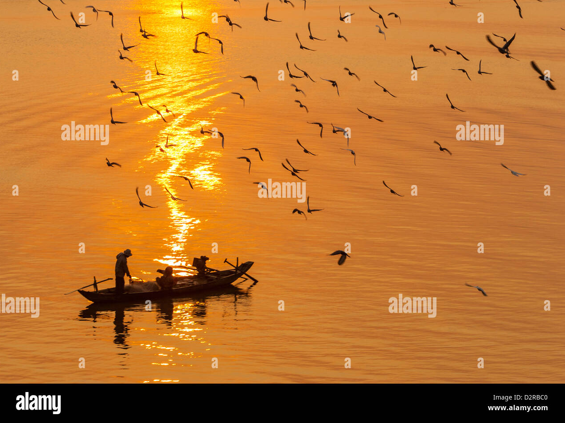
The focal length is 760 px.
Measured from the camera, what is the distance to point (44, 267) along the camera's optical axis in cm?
4311

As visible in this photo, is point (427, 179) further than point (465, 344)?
Yes

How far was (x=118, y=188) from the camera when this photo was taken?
60488 millimetres

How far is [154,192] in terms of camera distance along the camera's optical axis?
59960mm

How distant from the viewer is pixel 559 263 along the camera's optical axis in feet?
150

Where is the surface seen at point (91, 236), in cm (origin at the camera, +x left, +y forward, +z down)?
(1230, 4877, 164)

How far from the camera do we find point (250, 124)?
79.3m

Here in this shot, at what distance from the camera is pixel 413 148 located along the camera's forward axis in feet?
237

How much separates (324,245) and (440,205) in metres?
13.4

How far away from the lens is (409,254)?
46351mm

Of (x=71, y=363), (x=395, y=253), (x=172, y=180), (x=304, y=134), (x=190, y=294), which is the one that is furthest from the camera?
(x=304, y=134)

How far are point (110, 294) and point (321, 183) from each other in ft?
95.2

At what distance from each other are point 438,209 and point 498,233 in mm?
6154

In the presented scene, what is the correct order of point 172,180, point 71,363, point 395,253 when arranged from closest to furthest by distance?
point 71,363
point 395,253
point 172,180

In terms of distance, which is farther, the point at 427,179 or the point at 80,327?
the point at 427,179

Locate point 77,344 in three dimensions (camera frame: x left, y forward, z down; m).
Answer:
(8.99, 33.18, 5.85)

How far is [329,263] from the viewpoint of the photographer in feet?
148

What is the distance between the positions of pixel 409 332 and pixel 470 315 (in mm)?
4251

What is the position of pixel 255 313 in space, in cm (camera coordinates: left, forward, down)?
(135, 3712, 502)

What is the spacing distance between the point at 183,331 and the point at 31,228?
20067 millimetres

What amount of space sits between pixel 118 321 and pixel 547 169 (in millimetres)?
44792

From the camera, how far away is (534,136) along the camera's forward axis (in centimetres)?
7702

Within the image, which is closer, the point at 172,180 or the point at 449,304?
the point at 449,304
